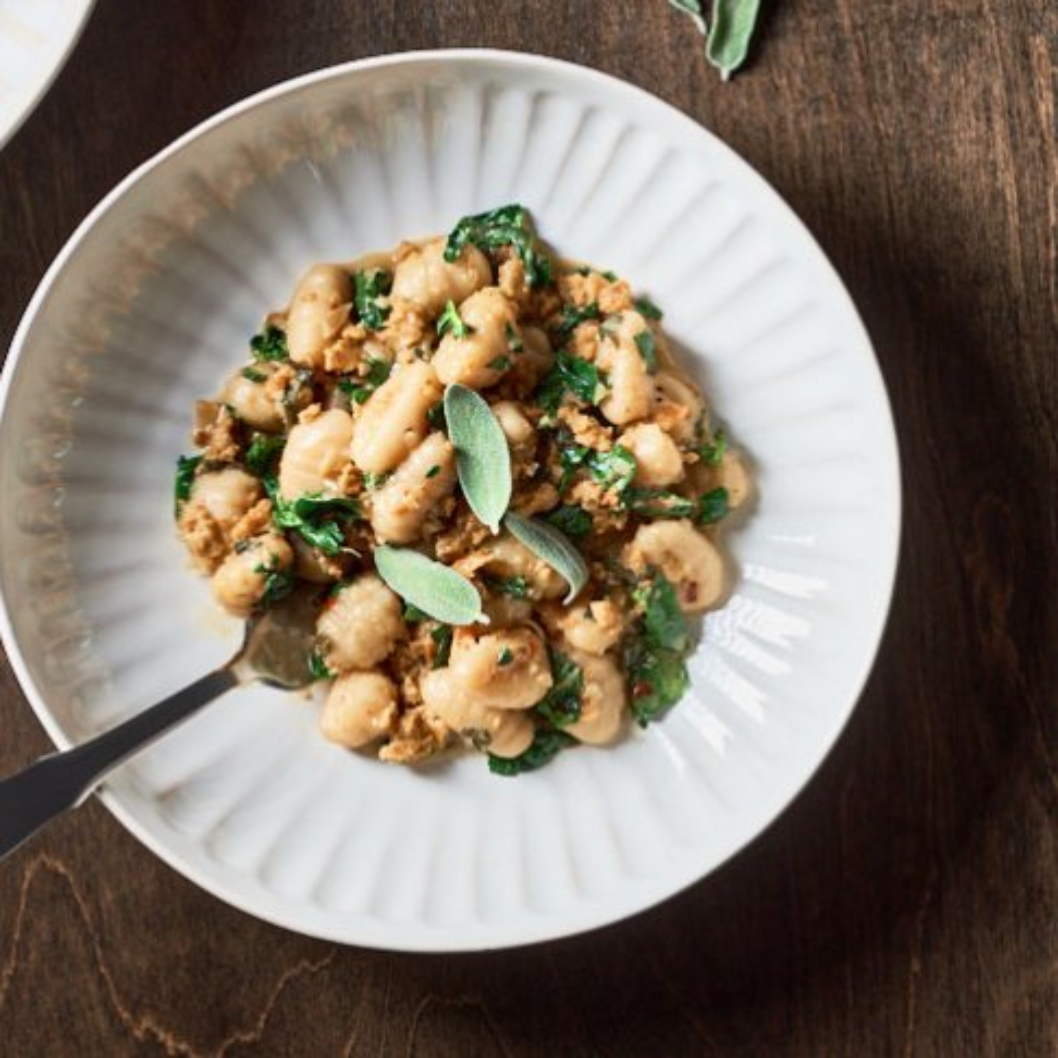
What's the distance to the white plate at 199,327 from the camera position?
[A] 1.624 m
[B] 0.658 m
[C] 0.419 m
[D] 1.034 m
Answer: B
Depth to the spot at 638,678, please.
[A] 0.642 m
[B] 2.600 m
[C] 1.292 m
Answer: A
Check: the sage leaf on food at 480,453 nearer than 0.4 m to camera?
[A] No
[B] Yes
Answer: A
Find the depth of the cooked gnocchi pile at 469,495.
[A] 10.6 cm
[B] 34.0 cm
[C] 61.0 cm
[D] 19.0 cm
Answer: C
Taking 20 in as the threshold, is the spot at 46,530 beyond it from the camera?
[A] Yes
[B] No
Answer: A
